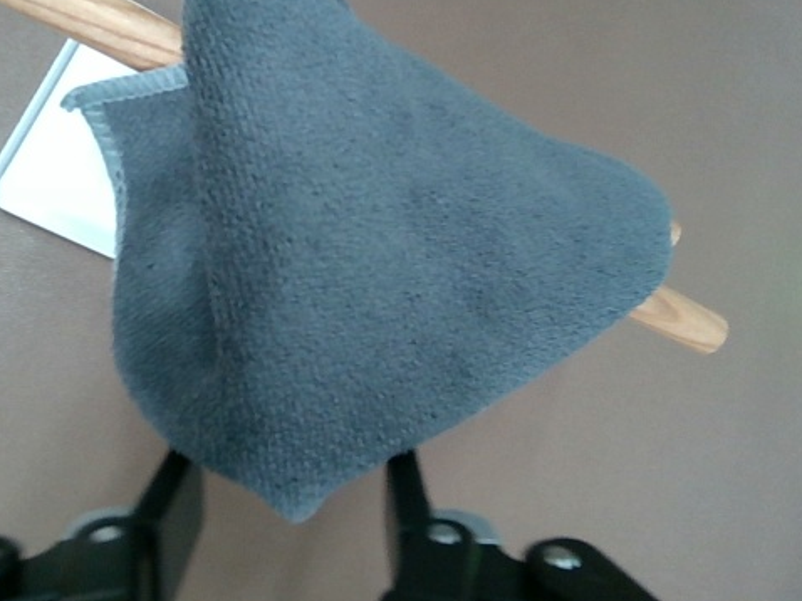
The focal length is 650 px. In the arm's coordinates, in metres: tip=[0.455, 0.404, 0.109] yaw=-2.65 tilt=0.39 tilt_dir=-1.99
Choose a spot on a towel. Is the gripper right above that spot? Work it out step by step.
Towel: pixel (359, 252)
Where the gripper would land: (227, 419)
Gap right in the picture ≈ 0.002 m
Gap up in the picture ≈ 0.052 m
Picture right, in the arm's axes = (cos(yaw), sin(yaw)) = (cos(-2.65), sin(-2.65)) = (-0.882, -0.472)
Picture up, in the arm's axes = (-sin(yaw), cos(yaw)) = (0.472, -0.882)
Move = gap right · picture right + gap up · picture up = 0.002 · (-0.882, -0.472) + 0.052 · (0.472, -0.882) = (0.023, -0.047) m
Target = tip + move = (0.455, 0.404) + (0.023, -0.047) = (0.478, 0.357) m
Distance to move = √(0.023² + (-0.047)²) = 0.052 m
Lined up (within 0.02 m)? 0.052 ≥ 0.02, so no
